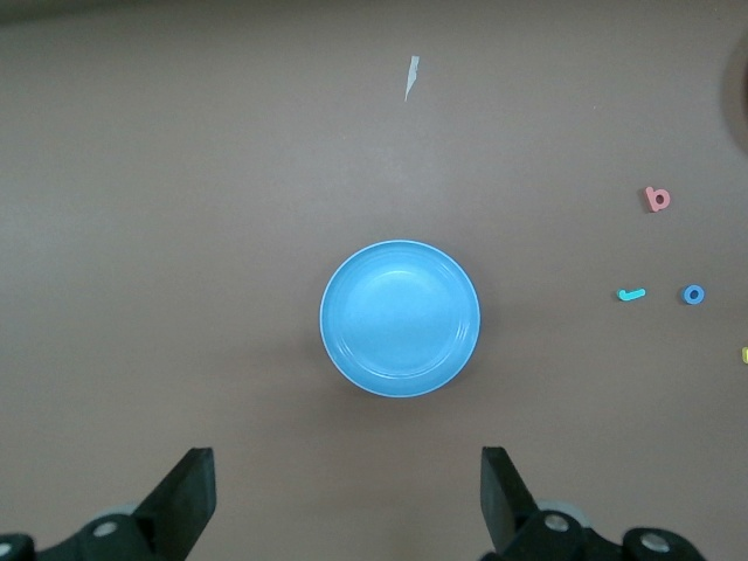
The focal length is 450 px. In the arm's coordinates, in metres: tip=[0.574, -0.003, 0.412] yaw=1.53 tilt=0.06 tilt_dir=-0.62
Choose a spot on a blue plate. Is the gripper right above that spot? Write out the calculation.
Blue plate: at (399, 310)
Where the gripper would land: (379, 291)
Error right in the picture ~ 0.024 m
Error up in the picture ~ -0.024 m
Picture right, in the arm's axes = (cos(yaw), sin(yaw)) = (cos(1.53), sin(1.53)) = (0.041, 0.999)
Picture up, in the arm's axes = (-sin(yaw), cos(yaw)) = (-0.999, 0.041)
Move = error right * picture right + error up * picture up = 0.024 * (0.041, 0.999) + (-0.024) * (-0.999, 0.041) = (0.025, 0.023) m
Goal = tip + move = (0.574, -0.003) + (0.025, 0.023) = (0.599, 0.020) m
Distance to move = sqrt(0.025**2 + 0.023**2) = 0.034 m
Lined up (within 0.02 m)? 0.034 >= 0.02, so no
